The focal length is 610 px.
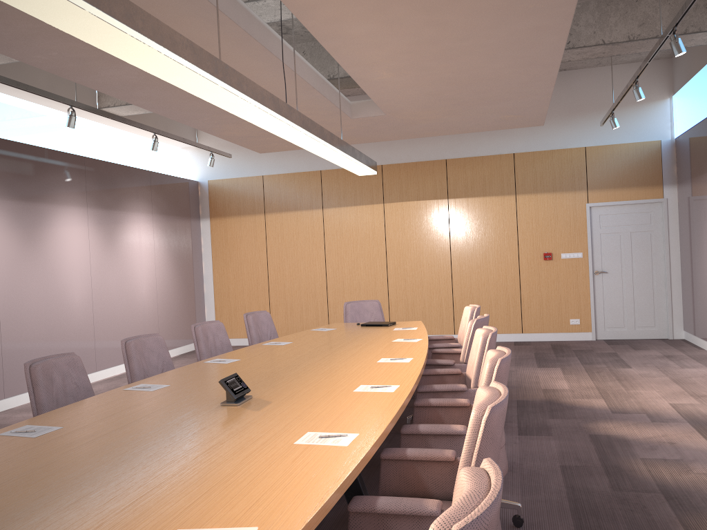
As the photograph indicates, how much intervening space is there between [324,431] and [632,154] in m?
8.44

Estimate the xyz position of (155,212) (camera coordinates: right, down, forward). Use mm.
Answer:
(-3182, -838, 9848)

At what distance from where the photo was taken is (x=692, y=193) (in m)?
8.52

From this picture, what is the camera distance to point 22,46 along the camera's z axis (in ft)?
14.1

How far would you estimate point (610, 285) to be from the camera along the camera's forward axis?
31.5 feet

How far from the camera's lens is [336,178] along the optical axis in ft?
34.8

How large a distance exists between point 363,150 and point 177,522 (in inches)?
359

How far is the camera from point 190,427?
282cm

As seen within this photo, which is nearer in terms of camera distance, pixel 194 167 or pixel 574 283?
pixel 574 283

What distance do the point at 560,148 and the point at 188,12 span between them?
725cm

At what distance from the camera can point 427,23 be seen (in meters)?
4.26

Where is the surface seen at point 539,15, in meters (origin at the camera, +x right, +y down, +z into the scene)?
(1.28, -1.72, 4.22)

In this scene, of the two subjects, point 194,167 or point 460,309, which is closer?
point 460,309

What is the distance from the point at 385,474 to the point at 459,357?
9.36 feet

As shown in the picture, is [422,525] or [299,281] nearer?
[422,525]

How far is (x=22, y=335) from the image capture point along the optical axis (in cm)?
706

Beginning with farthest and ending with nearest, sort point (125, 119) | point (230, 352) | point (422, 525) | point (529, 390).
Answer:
point (125, 119) > point (529, 390) > point (230, 352) > point (422, 525)

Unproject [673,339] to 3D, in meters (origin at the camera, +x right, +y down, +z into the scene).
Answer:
(4.85, 1.14, 9.29)

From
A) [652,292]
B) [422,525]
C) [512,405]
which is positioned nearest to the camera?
[422,525]

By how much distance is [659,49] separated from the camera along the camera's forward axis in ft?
17.6

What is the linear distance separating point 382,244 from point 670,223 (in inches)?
176

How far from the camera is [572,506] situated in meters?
3.52

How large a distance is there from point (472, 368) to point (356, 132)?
4341 millimetres
